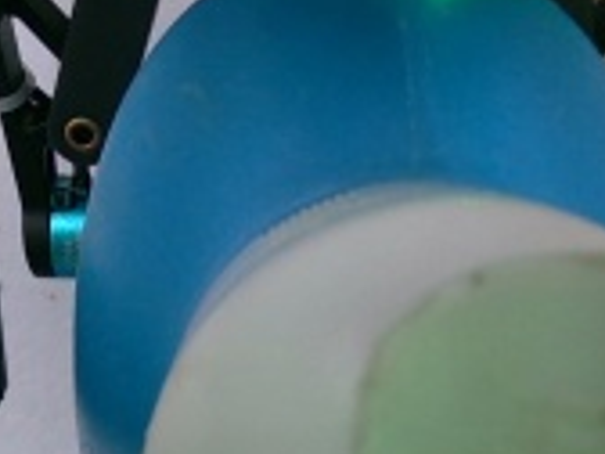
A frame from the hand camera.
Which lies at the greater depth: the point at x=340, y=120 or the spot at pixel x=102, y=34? The spot at pixel x=102, y=34.
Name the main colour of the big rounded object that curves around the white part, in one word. Blue
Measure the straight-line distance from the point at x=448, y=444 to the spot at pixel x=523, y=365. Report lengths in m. Approximately 0.006 metres.
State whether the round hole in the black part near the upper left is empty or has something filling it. The hole looks empty, with a brass-coloured rim around it.
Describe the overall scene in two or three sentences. A large, smooth, rounded blue object fills most of the view, with a curved white part and a pale green area toward the lower right. Black mechanical parts, one with a teal piece, are at the left edge against a pale background. The picture is close-up and somewhat blurry.
